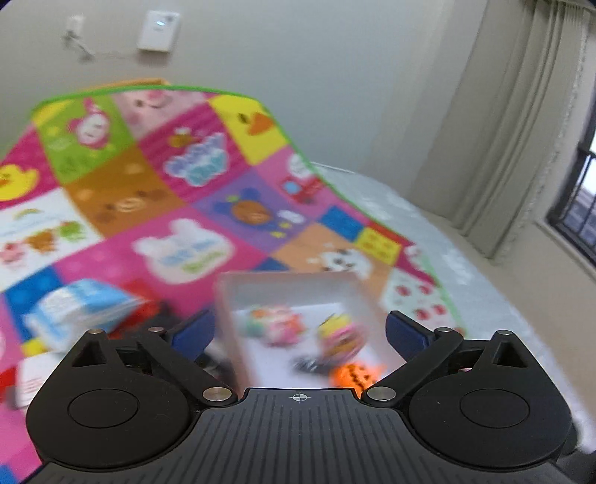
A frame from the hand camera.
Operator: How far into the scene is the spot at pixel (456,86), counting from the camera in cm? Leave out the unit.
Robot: 110.8
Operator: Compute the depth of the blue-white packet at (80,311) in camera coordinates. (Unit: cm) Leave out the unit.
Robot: 20.0
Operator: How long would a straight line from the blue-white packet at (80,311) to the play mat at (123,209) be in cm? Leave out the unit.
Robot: 28.5
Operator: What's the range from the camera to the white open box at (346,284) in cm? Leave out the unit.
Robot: 39.5
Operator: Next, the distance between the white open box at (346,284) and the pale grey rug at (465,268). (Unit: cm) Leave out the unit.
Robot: 56.0
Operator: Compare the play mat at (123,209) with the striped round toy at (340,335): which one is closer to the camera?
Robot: striped round toy
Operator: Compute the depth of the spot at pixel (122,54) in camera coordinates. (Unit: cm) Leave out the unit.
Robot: 70.6
